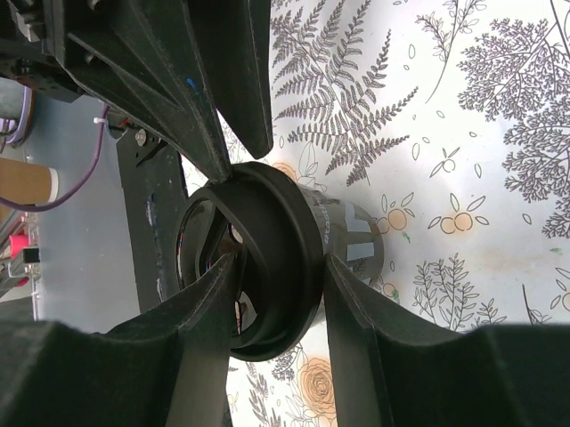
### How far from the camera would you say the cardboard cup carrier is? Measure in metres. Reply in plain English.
This image doesn't seem to have a cardboard cup carrier in it.

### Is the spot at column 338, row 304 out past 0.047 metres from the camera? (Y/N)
Y

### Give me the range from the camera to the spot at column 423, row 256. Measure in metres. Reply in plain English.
The depth of the spot at column 423, row 256 is 0.199 metres.

